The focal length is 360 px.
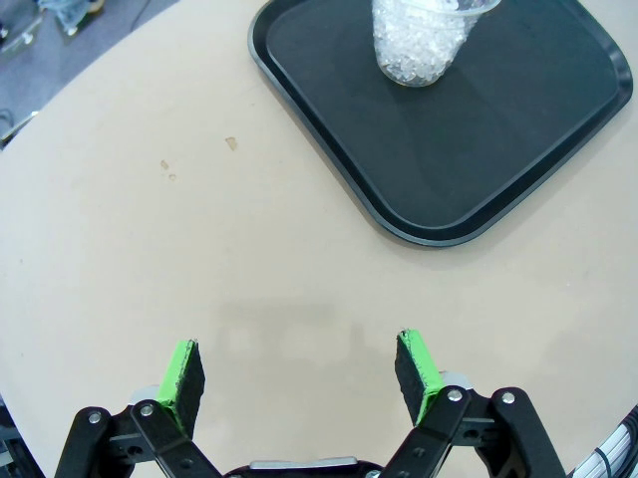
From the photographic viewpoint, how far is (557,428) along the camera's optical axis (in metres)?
0.221

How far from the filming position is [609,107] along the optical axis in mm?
244

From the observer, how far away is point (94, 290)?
0.844 ft

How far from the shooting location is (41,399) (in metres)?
0.249

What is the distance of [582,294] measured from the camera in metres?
0.233

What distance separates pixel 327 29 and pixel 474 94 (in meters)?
0.132

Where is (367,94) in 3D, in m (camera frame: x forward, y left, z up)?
(0.258, -0.037, 0.114)

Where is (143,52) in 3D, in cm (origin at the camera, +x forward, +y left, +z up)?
(28.1, 16.7, 18.3)

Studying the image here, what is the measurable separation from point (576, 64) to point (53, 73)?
1971 mm

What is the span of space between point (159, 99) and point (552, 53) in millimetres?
361

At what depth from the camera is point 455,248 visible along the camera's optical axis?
24.4cm

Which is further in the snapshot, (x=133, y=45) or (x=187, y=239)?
(x=133, y=45)

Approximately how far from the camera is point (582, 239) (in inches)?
9.34

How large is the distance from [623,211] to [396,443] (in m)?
0.275

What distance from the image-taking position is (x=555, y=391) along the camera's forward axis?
0.740ft

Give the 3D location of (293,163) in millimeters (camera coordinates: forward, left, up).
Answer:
(258, 18, 59)

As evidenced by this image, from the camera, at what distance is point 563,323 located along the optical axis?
9.12 inches

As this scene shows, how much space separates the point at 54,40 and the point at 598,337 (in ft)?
7.411

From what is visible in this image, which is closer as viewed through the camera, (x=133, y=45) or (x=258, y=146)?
(x=258, y=146)

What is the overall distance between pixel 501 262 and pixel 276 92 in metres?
0.215
